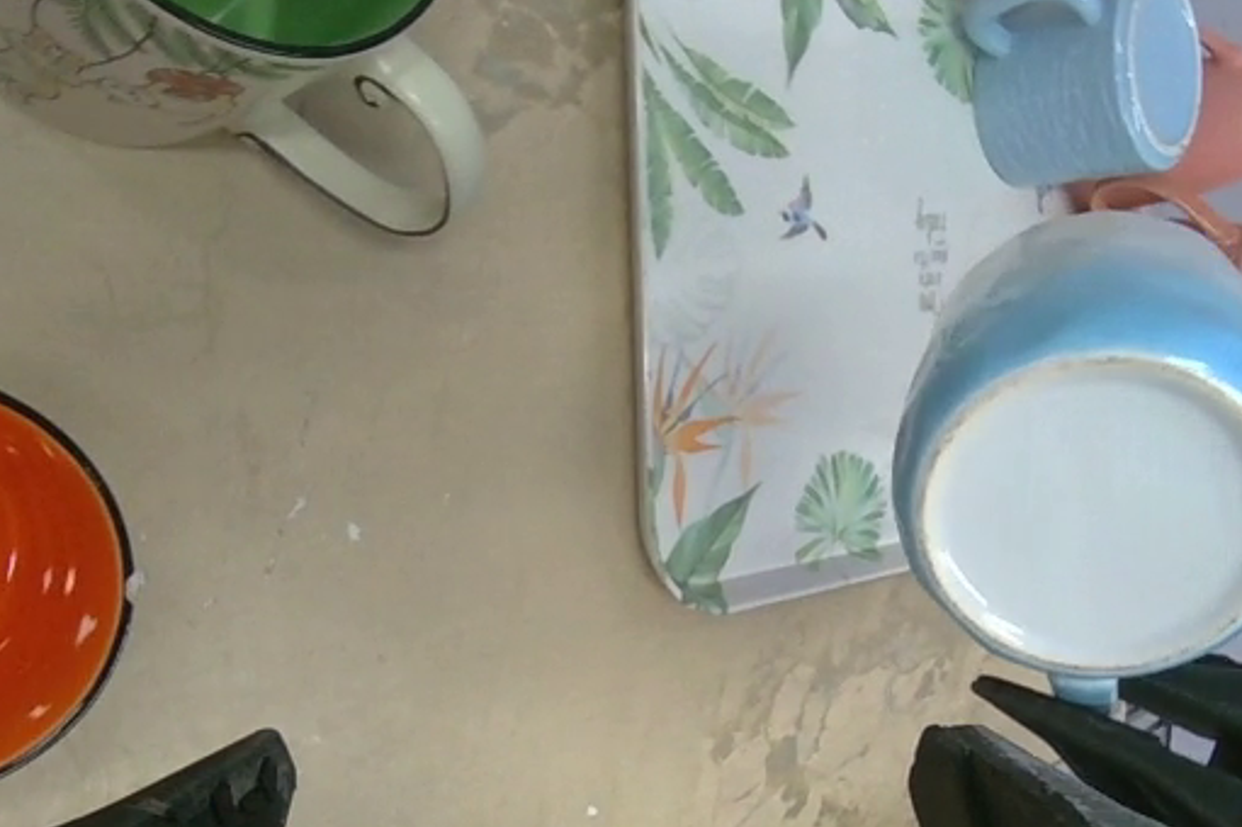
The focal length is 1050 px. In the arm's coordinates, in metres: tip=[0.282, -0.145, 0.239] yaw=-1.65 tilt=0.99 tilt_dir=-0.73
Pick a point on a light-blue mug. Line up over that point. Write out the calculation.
Light-blue mug: pixel (1104, 451)
Where the gripper would land: (139, 595)
Gap right in the image ~ 0.103 m
Gap up in the image ~ 0.043 m
Image right, in the arm's axes = (cos(yaw), sin(yaw)) = (cos(-1.65), sin(-1.65)) = (-0.079, -0.997)
Image up, in the arm's axes = (-sin(yaw), cos(yaw)) = (0.997, -0.079)
Move = gap right * image right + gap up * image up = 0.103 * (-0.079, -0.997) + 0.043 * (0.997, -0.079) = (0.035, -0.106) m
New position = tip + move = (0.282, -0.145) + (0.035, -0.106) = (0.317, -0.251) m
Distance to move = sqrt(0.035**2 + (-0.106)**2) = 0.112 m
Lined up already (within 0.02 m)? 0.112 >= 0.02, so no
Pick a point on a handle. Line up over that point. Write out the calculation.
Handle: pixel (394, 74)
Where the gripper would land: (139, 595)
Gap right in the image ~ 0.035 m
Gap up in the image ~ 0.133 m
Image right, in the arm's axes = (cos(yaw), sin(yaw)) = (cos(-1.65), sin(-1.65)) = (-0.079, -0.997)
Image up, in the arm's axes = (-sin(yaw), cos(yaw)) = (0.997, -0.079)
Move = gap right * image right + gap up * image up = 0.035 * (-0.079, -0.997) + 0.133 * (0.997, -0.079) = (0.130, -0.045) m
New position = tip + move = (0.282, -0.145) + (0.130, -0.045) = (0.412, -0.190) m
Distance to move = sqrt(0.130**2 + (-0.045)**2) = 0.138 m
Lined up already (within 0.02 m)? 0.138 >= 0.02, so no
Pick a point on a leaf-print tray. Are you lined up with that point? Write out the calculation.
Leaf-print tray: pixel (825, 203)
Where the gripper would land: (139, 595)
Gap right in the image ~ 0.302 m
Gap up in the image ~ 0.163 m
Image right, in the arm's axes = (cos(yaw), sin(yaw)) = (cos(-1.65), sin(-1.65)) = (-0.079, -0.997)
Image up, in the arm's axes = (-sin(yaw), cos(yaw)) = (0.997, -0.079)
Move = gap right * image right + gap up * image up = 0.302 * (-0.079, -0.997) + 0.163 * (0.997, -0.079) = (0.139, -0.314) m
New position = tip + move = (0.282, -0.145) + (0.139, -0.314) = (0.421, -0.459) m
Distance to move = sqrt(0.139**2 + (-0.314)**2) = 0.343 m
Lined up (within 0.02 m)? 0.343 >= 0.02, so no
